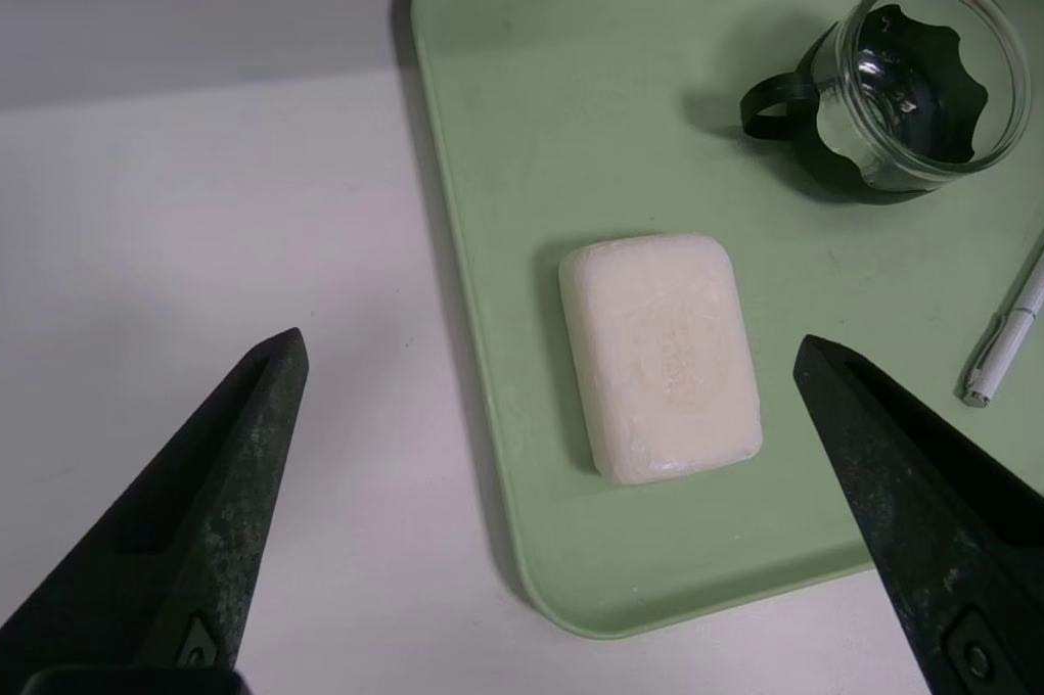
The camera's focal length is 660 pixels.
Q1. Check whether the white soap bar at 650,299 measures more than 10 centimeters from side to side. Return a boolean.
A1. false

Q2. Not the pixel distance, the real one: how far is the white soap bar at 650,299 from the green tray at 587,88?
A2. 9.7 centimeters

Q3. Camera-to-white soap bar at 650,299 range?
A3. 23.1 centimeters

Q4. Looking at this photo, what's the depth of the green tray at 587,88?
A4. 26.5 centimeters

